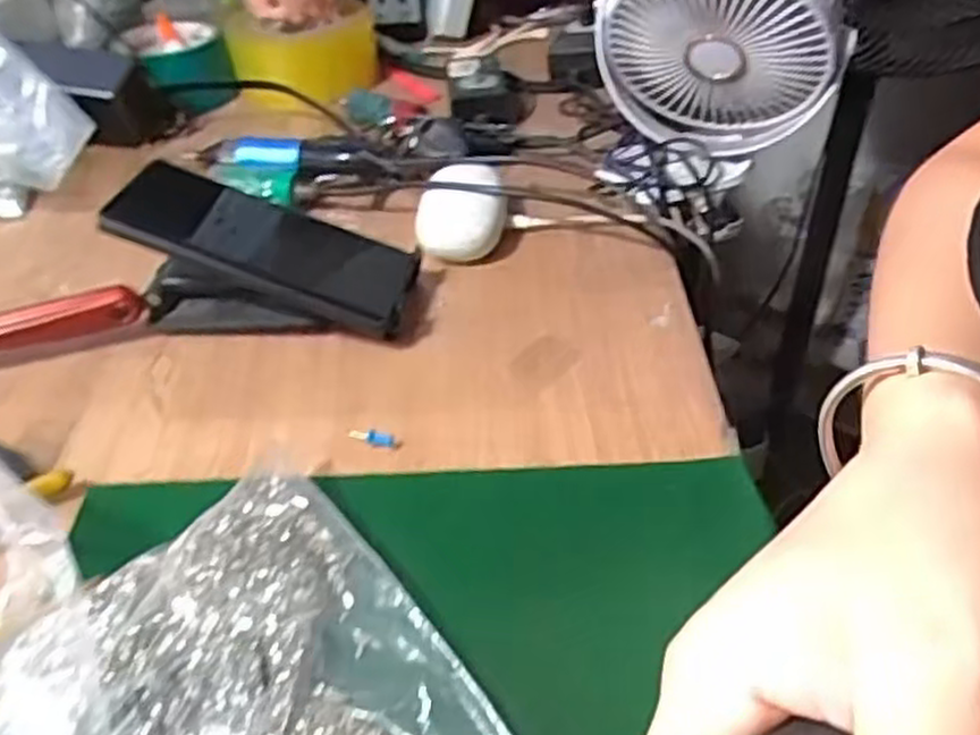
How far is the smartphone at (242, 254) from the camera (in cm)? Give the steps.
Opposite edges: (117, 193), (407, 300)
True span parallel to the image plane: about 17.8 cm
Span in pixels = sqrt((407 - 117)^2 + (300 - 193)^2) = 309 px
Focal length: about 860 px
Distance = focal length * true span / span in pixels = 860 * 17.8 / 309 = 49.5 cm
